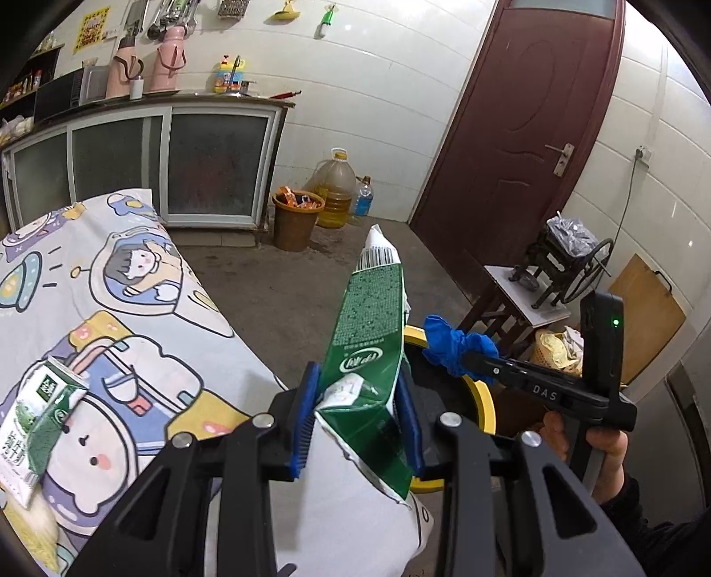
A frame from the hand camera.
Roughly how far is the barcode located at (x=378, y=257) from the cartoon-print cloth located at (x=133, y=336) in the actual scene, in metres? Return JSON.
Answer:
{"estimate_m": 0.273}
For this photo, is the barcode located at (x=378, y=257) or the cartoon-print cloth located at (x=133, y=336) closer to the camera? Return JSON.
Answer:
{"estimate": "barcode"}
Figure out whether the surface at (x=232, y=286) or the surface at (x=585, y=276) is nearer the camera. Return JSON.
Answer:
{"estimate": "surface at (x=585, y=276)"}
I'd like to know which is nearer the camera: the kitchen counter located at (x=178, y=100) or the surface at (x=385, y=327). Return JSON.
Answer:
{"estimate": "surface at (x=385, y=327)"}
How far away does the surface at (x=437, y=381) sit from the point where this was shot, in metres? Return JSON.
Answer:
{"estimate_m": 0.452}
